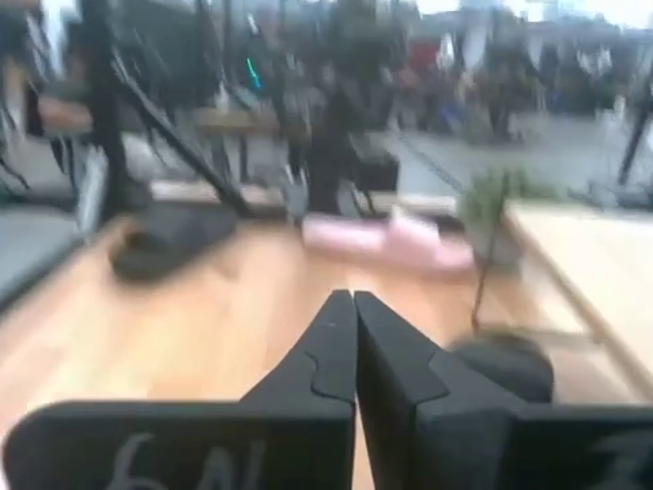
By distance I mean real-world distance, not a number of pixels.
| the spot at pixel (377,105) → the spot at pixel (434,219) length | 36 cm |
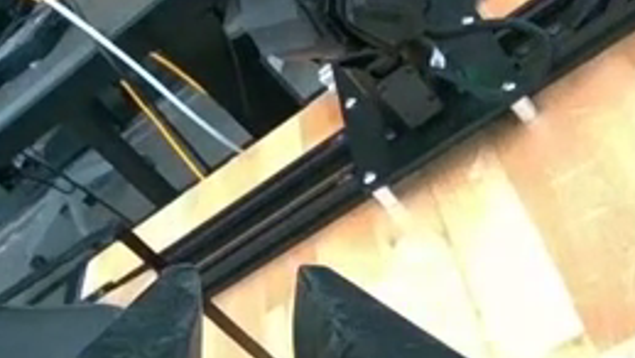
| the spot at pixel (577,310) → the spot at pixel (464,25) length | 25 cm |
